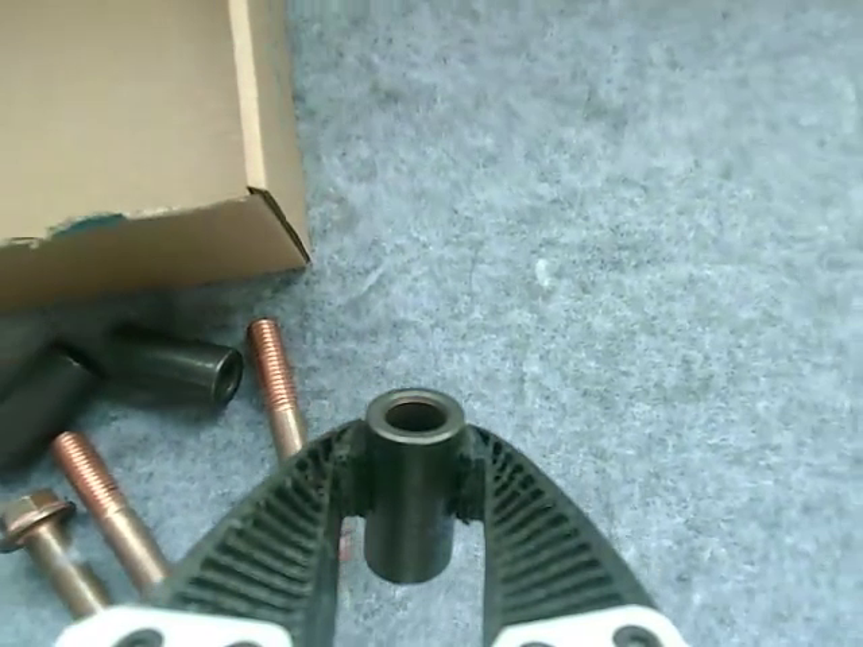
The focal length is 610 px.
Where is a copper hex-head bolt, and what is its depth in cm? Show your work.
Location: (34, 518)
Edges: (25, 496), (67, 607)
Apparent span = sqrt((67 - 25)**2 + (607 - 496)**2) = 119 px
Real span ~ 3.2 cm
Depth = focal length * real span / apparent span = 610 * 3.2 / 119 = 16.4 cm
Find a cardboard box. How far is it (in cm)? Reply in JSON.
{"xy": [151, 171], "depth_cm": 19.9}
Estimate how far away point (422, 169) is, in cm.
20.0
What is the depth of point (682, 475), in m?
0.179
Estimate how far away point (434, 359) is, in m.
0.187
